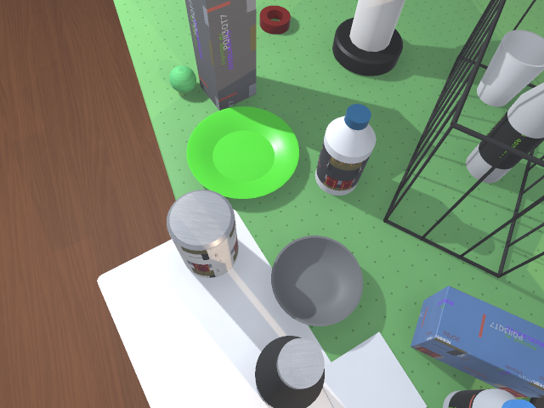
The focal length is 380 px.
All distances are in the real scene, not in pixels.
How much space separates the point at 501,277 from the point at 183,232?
43.3 centimetres

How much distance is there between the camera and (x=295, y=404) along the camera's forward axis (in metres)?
0.300

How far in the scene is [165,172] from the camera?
4.282ft

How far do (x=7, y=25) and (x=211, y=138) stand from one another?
1544 mm

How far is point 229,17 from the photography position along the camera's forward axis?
19.50 inches

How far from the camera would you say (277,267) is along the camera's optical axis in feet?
1.594

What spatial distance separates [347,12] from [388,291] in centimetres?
56.7

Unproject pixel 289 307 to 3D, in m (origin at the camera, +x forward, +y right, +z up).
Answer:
(0.469, 0.022, -0.128)

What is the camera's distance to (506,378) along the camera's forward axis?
0.407 m

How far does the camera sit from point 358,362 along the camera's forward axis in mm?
456

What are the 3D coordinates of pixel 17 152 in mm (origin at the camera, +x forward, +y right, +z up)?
(1322, -858, 173)

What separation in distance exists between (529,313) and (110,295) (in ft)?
1.796

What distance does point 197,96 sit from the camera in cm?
64.4

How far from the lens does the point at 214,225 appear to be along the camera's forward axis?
16.39 inches

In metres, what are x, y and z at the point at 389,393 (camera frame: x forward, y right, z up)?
(0.442, 0.139, -0.223)

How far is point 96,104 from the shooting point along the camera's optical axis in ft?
4.686

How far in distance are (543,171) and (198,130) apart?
1.827 feet

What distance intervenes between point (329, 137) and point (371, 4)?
26.4 cm
